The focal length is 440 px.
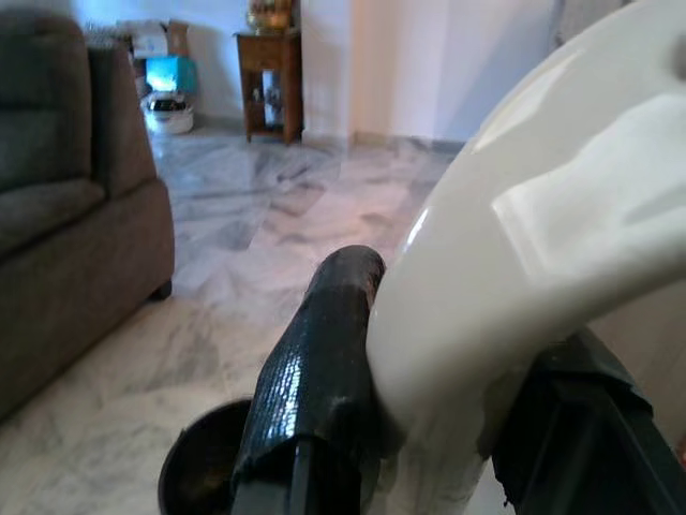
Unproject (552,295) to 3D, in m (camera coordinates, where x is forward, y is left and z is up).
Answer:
(0.055, -0.026, -0.006)

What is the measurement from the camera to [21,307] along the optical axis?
0.967 metres

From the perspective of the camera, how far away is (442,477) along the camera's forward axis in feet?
0.239

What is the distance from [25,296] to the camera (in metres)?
0.965

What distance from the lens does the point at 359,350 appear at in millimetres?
61

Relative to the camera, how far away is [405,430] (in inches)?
2.42

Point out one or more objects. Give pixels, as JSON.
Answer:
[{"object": "dustpan handle", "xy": [526, 246]}]

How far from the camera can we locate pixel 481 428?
6.4cm

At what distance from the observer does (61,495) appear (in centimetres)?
97.2

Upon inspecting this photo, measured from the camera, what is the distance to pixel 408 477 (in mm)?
72
